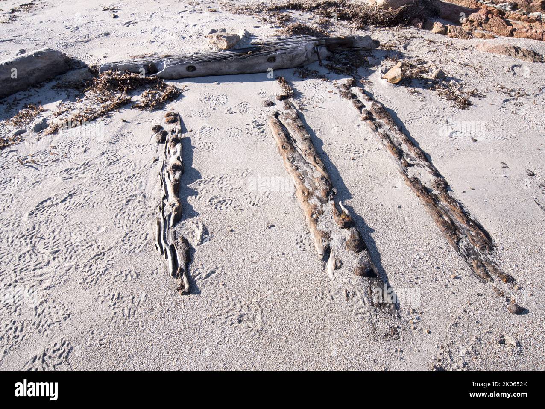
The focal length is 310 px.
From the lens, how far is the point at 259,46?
6.36 metres

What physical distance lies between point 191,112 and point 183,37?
291cm

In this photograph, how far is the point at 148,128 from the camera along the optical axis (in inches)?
212

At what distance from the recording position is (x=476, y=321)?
121 inches

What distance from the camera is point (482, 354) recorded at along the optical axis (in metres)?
2.86

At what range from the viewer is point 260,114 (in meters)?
5.56

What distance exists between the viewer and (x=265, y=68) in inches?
255

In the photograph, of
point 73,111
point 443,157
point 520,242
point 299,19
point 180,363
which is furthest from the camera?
point 299,19

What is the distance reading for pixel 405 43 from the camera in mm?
7268

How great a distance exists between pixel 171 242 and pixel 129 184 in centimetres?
133

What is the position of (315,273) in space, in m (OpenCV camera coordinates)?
(0.47, 0.76, 3.46)

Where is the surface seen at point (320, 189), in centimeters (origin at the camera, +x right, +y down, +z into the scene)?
(65, -20, 420)

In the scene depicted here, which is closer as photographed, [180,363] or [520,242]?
[180,363]

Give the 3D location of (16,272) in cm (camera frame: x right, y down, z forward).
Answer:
(-294, 78, 357)

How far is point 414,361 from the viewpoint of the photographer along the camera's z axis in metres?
2.84

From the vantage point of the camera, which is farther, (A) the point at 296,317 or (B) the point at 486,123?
(B) the point at 486,123

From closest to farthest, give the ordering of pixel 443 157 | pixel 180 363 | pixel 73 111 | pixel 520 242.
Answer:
pixel 180 363 → pixel 520 242 → pixel 443 157 → pixel 73 111

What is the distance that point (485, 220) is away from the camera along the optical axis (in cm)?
389

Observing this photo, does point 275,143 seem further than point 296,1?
No

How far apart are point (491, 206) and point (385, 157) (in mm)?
1508

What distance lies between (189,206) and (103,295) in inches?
56.7

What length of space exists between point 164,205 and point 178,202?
0.70 feet

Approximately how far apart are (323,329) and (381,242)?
1287mm
